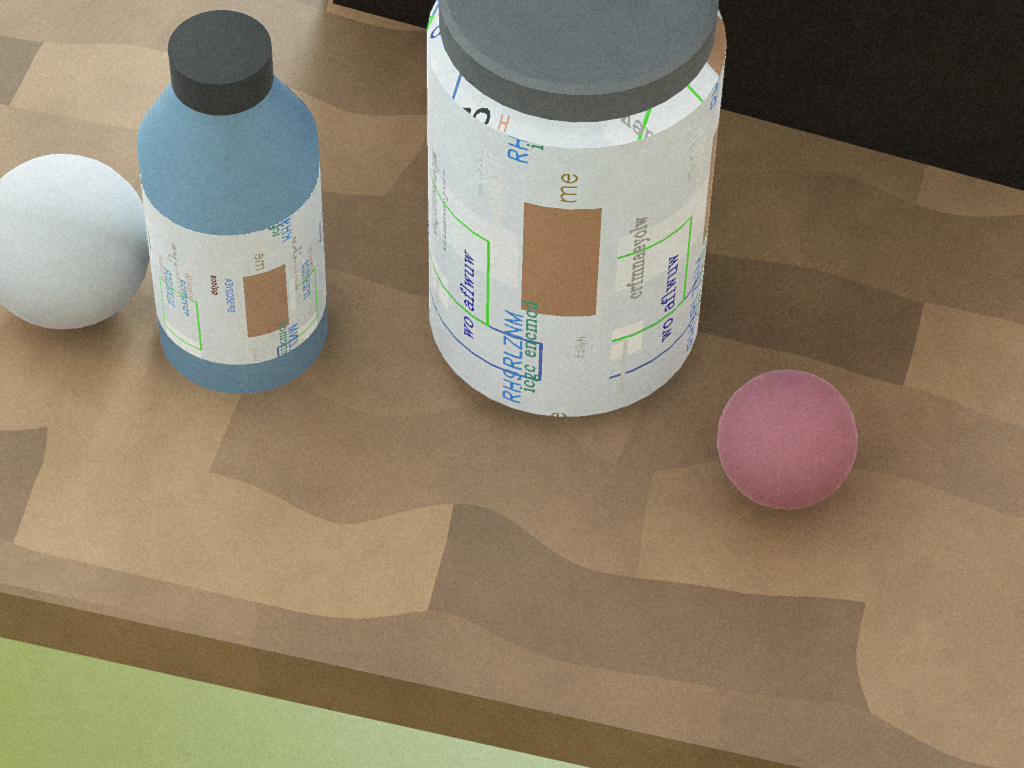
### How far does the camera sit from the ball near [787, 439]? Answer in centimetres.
90.7 centimeters

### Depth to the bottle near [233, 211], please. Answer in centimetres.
89.4 centimeters

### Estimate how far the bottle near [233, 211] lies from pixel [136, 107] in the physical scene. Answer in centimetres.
15.8 centimeters

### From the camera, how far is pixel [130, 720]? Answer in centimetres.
175.2 centimeters

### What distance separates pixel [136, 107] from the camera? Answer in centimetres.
103.8 centimeters

